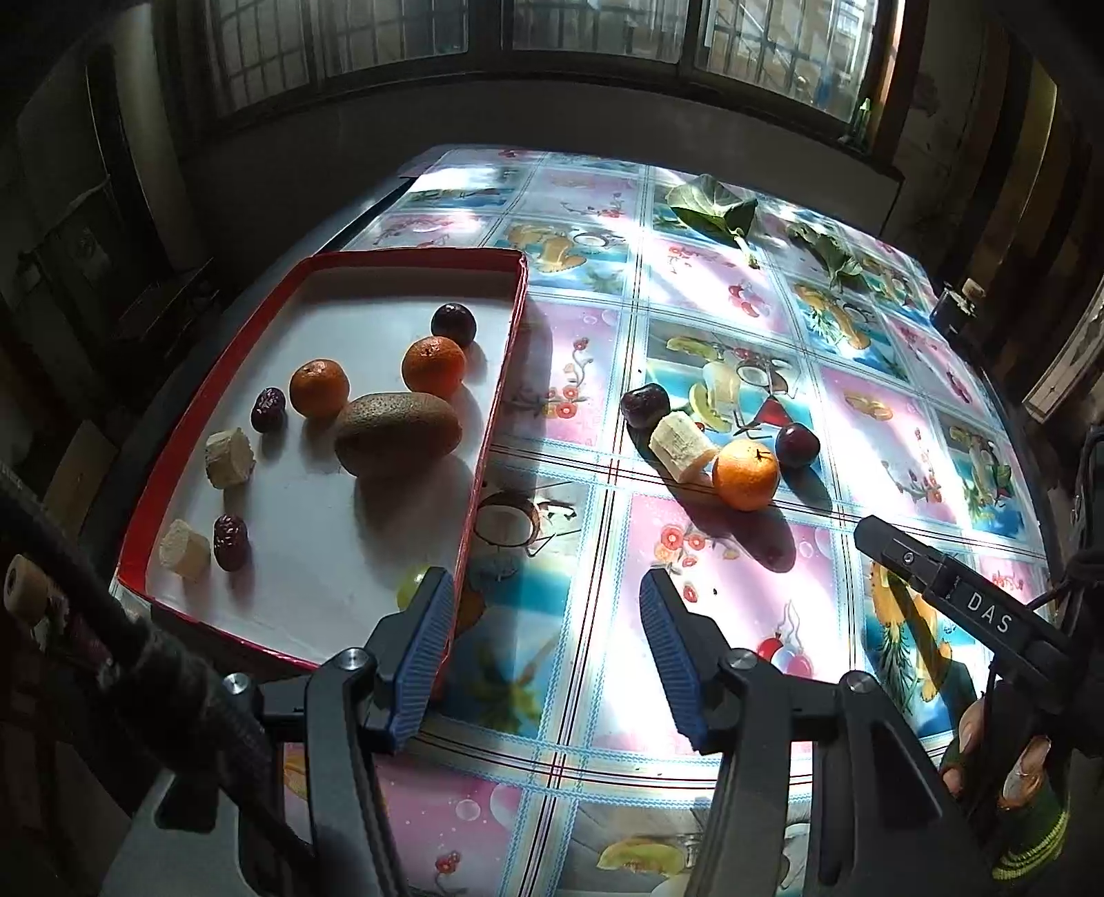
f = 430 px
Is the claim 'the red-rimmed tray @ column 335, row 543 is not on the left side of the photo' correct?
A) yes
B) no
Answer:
B
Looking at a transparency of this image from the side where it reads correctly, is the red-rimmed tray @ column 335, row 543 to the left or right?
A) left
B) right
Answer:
A
